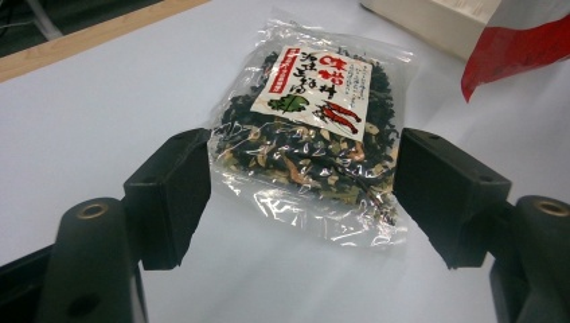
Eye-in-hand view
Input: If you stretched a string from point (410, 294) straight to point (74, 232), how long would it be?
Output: About 20.6 cm.
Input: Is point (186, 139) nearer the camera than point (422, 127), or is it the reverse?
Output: Point (186, 139).
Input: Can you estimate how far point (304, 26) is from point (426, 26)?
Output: About 15.6 cm.
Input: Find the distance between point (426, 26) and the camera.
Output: About 37.1 cm.
